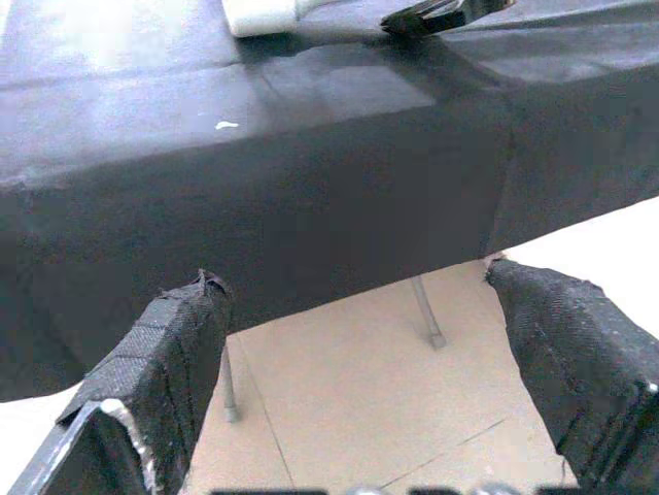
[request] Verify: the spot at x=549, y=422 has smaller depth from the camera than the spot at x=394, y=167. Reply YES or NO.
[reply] YES
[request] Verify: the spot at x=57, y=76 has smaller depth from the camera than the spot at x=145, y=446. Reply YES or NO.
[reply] NO
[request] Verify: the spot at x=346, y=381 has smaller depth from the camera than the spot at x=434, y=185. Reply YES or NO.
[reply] NO
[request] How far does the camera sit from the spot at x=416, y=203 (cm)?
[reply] about 29.4 centimetres
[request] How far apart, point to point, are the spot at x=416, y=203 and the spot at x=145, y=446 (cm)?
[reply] about 25.4 centimetres
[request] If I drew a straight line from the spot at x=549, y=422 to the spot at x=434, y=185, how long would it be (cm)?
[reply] about 22.3 centimetres
